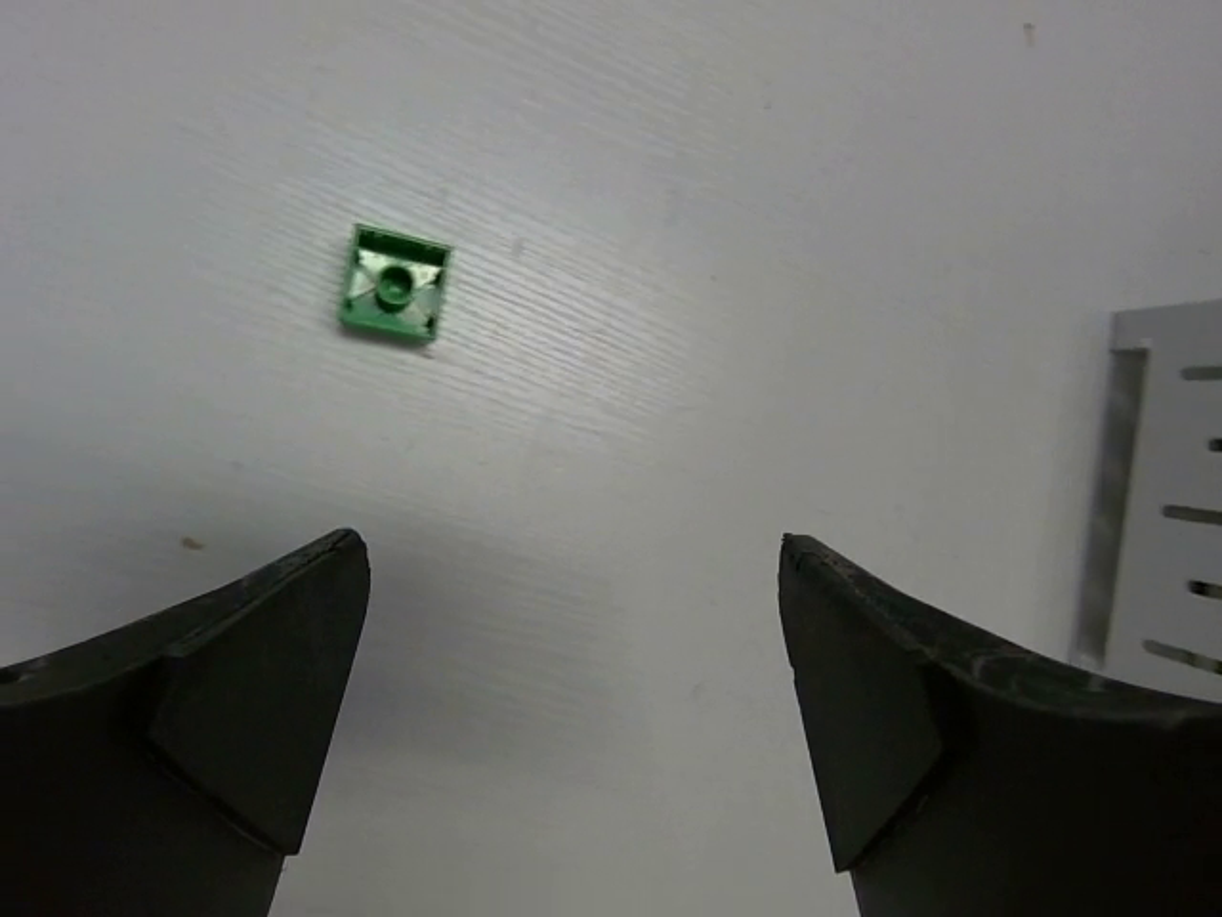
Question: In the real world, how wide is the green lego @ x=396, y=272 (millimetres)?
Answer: About 31 millimetres, judging by the image.

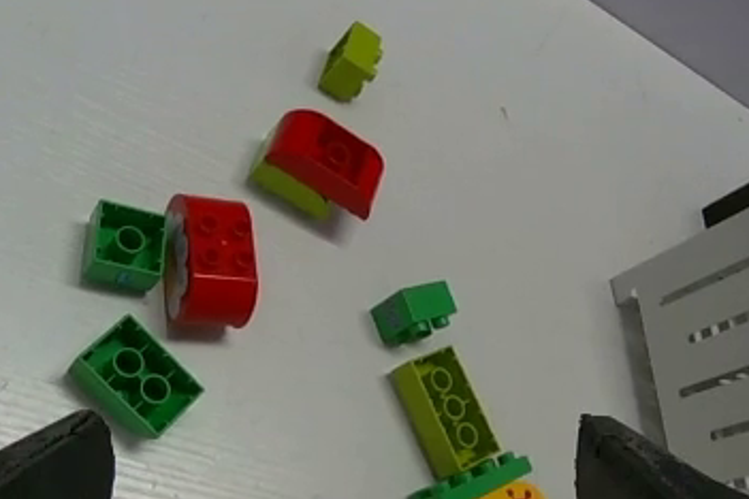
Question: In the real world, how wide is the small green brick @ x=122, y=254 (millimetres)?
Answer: About 35 millimetres, judging by the image.

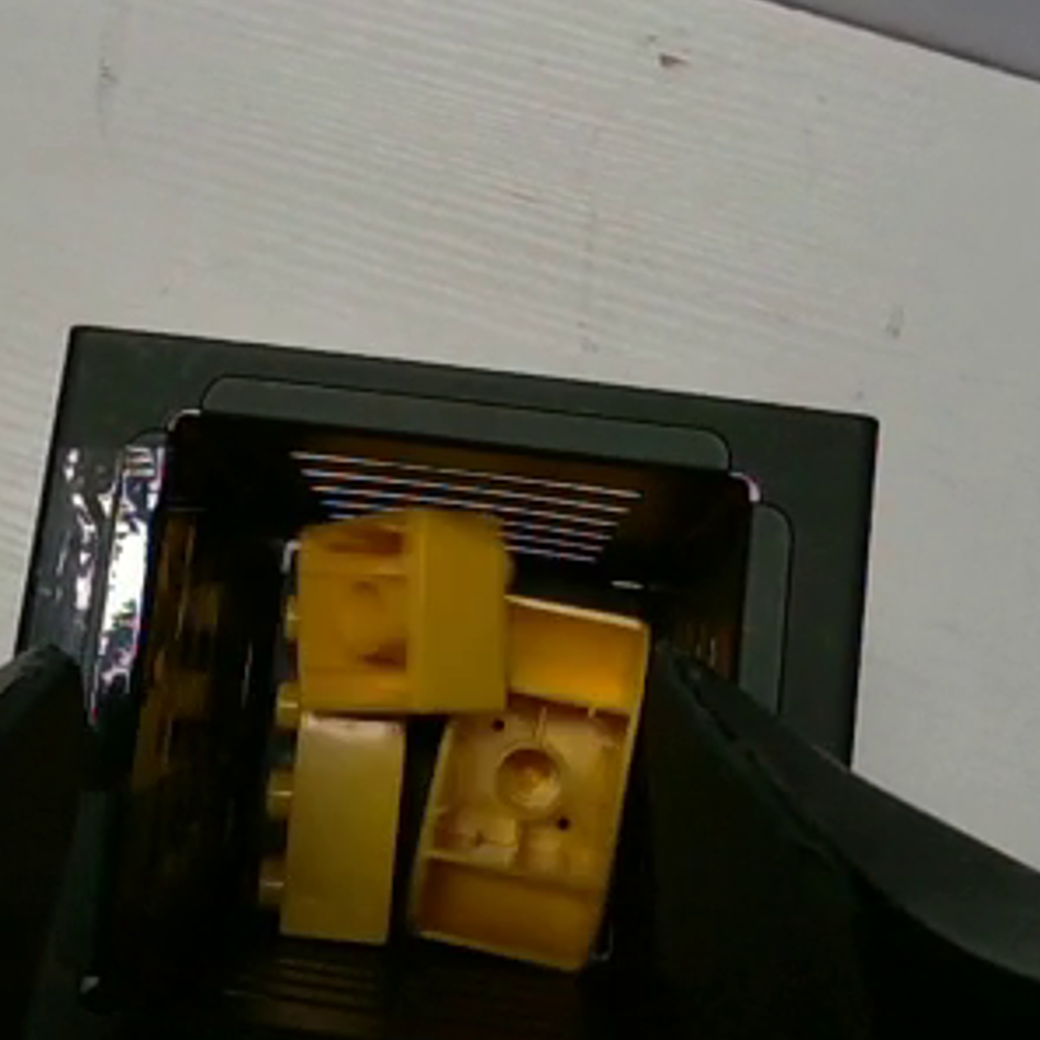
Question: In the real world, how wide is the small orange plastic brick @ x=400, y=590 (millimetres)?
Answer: About 34 millimetres, judging by the image.

